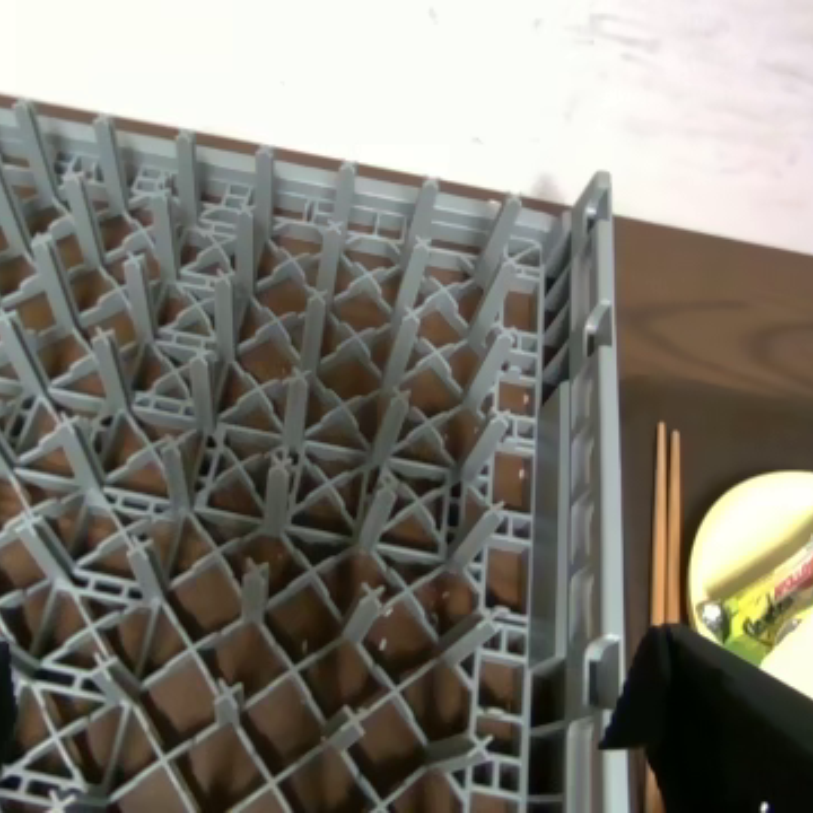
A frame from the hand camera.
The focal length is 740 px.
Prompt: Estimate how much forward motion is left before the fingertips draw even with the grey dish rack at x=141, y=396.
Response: 34.1 centimeters

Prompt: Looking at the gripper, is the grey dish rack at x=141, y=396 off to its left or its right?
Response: left

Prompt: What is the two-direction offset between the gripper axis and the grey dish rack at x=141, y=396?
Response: left: 10.5 centimeters, down: 12.2 centimeters

